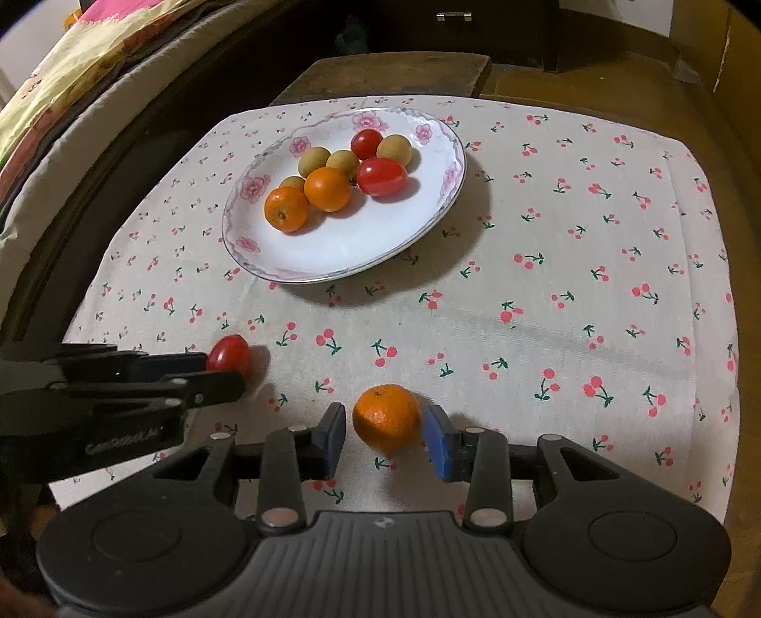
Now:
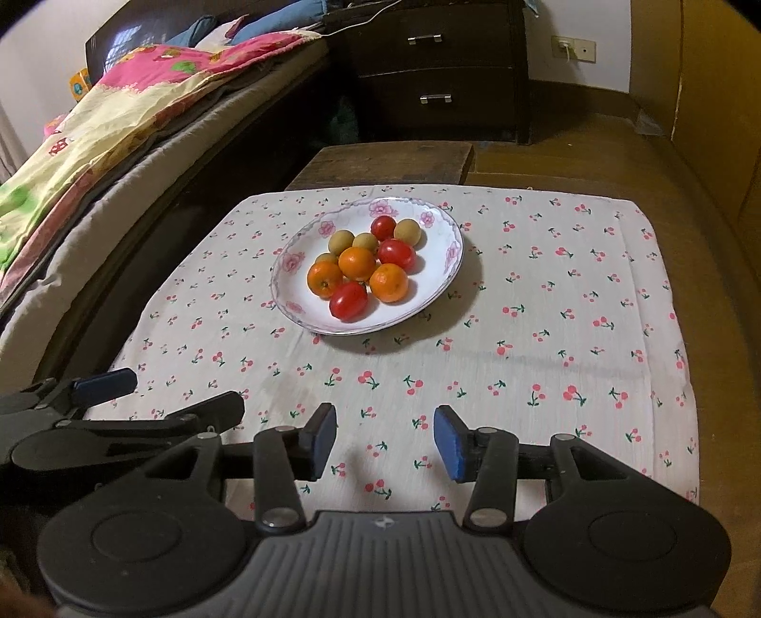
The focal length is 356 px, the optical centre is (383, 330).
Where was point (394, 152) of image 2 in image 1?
[396, 62]
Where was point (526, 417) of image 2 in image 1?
[530, 414]
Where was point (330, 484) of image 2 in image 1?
hidden
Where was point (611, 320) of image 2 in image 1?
[656, 290]
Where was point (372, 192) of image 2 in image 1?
[363, 104]
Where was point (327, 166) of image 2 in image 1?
[320, 79]
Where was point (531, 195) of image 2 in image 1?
[560, 116]
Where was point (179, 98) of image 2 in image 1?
[152, 20]
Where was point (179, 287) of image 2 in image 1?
[142, 222]
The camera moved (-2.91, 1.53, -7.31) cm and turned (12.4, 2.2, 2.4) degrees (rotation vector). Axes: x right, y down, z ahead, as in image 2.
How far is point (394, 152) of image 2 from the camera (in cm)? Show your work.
Same point in image 1: (396, 62)
Lens distortion: too large to triangulate
Depth ≈ 52.2 cm
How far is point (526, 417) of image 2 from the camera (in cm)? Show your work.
Same point in image 1: (530, 414)
Lens distortion: too large to triangulate
Depth ≈ 23.6 cm
